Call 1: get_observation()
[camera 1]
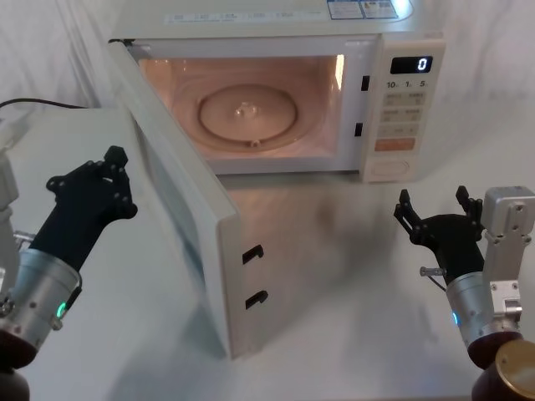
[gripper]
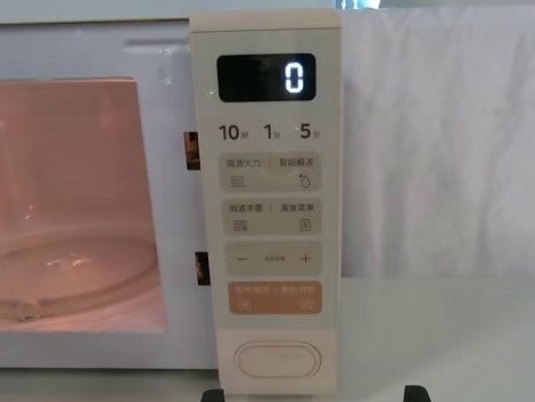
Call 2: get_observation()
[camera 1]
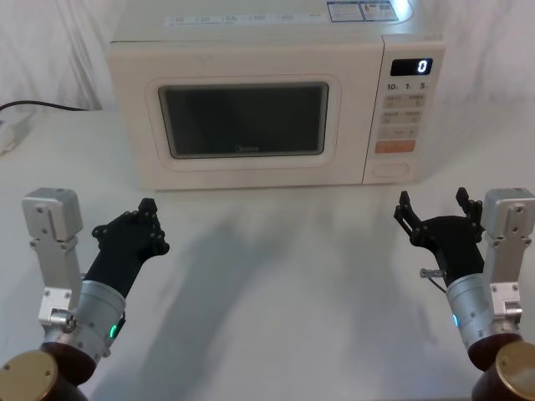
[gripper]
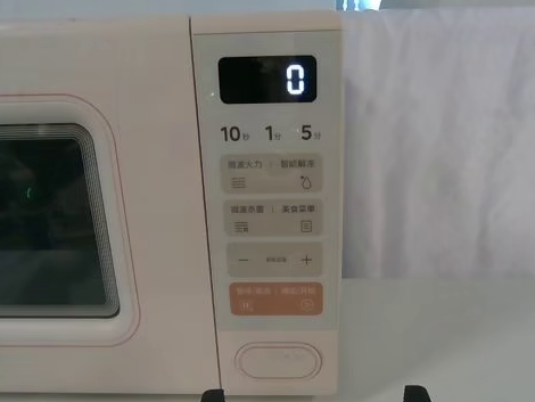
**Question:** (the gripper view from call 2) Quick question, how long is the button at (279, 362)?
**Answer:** About 5.7 centimetres, I think.

